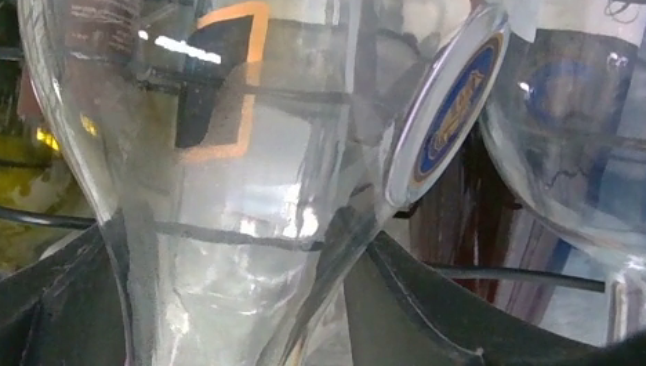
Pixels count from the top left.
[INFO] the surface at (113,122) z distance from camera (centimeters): 9.6
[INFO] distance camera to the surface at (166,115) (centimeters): 9.4
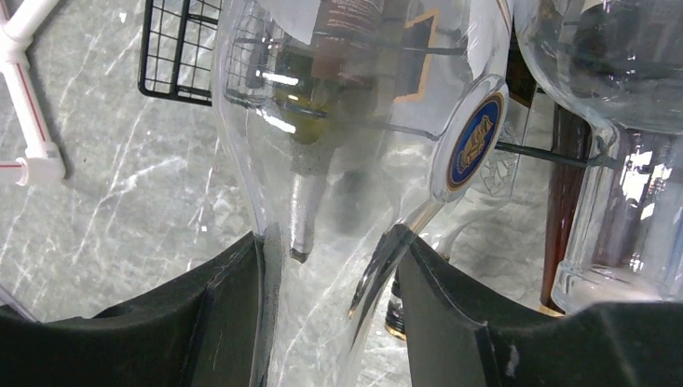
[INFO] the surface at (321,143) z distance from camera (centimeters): 10.2
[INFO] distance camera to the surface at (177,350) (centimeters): 6.5
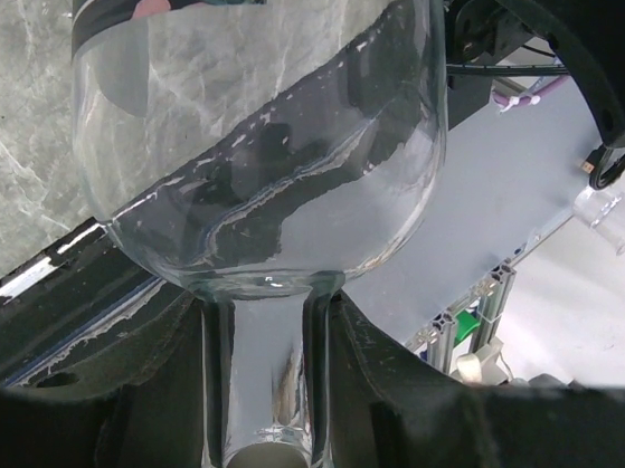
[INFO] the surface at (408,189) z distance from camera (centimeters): 12.0
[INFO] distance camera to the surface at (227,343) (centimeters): 12.4
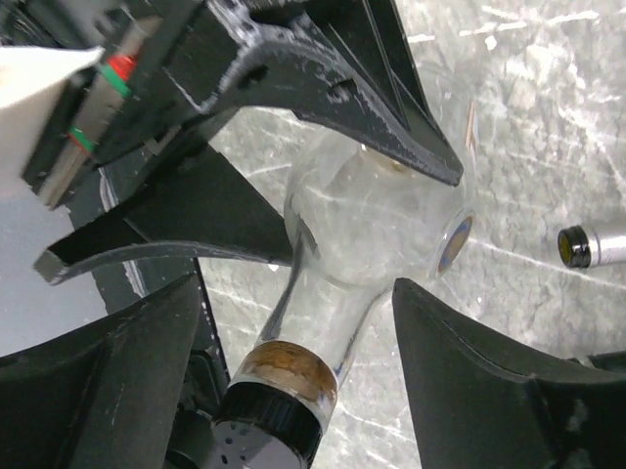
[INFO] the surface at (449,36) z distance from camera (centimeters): 28.6
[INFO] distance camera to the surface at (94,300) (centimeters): 44.3
